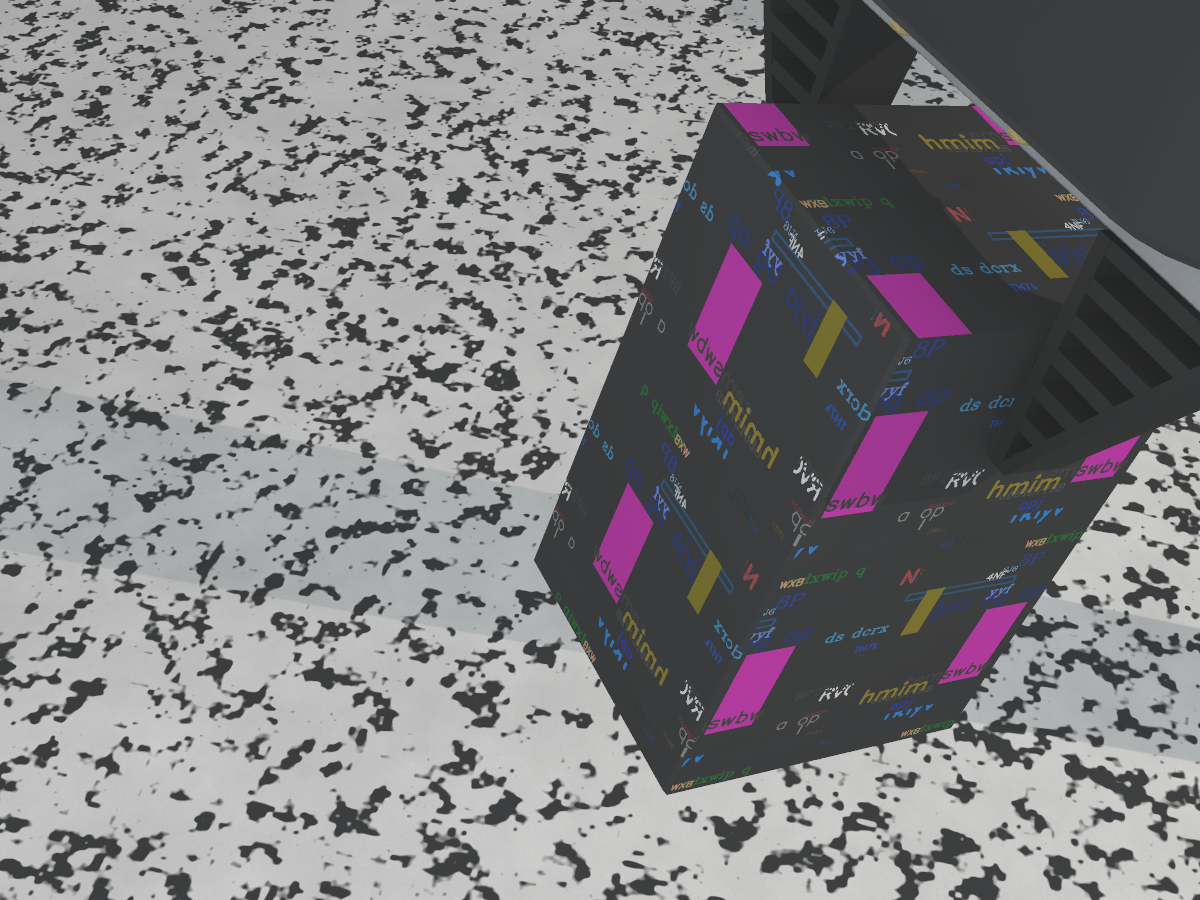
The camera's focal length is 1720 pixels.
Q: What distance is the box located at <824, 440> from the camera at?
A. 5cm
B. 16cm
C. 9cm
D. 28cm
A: D
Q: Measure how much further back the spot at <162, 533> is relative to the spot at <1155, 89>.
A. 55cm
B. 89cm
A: A
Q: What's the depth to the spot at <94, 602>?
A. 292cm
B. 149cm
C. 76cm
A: C
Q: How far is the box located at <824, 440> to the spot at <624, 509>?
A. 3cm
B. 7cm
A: B
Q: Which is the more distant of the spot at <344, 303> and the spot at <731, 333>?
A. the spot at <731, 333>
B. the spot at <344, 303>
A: B
